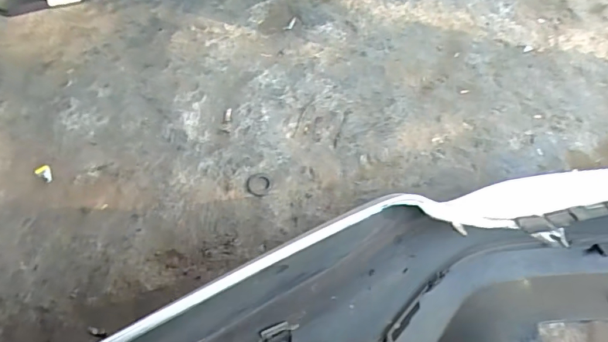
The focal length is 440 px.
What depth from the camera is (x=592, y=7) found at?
0.969 meters

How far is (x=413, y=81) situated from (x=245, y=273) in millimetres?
745

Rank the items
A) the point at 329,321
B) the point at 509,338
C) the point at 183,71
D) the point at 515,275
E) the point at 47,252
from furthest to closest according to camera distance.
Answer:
the point at 183,71
the point at 47,252
the point at 515,275
the point at 509,338
the point at 329,321

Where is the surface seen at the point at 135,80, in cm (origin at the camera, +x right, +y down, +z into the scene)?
(-36.2, -19.4, 95.4)

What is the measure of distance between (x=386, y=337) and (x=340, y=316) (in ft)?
0.318

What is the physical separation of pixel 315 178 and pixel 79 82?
0.577m

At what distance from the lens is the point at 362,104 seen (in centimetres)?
86.1

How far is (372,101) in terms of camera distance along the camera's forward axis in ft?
2.842

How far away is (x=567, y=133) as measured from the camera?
2.550ft

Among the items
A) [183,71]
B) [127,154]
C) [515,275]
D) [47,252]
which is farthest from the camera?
[183,71]

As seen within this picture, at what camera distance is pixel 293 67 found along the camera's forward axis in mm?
939

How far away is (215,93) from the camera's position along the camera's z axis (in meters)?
0.921

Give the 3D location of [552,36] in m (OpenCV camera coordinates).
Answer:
(0.520, -0.283, 0.931)

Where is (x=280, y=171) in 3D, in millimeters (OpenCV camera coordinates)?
(-42, 2, 789)

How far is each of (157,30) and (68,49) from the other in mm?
208

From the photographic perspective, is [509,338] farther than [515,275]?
No

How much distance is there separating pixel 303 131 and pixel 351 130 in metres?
0.093

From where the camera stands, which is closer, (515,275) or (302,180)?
(515,275)

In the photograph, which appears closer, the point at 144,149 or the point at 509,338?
the point at 509,338

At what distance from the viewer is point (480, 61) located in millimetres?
900

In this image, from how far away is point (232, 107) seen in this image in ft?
2.950

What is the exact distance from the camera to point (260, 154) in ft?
2.658

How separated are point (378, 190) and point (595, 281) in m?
0.333
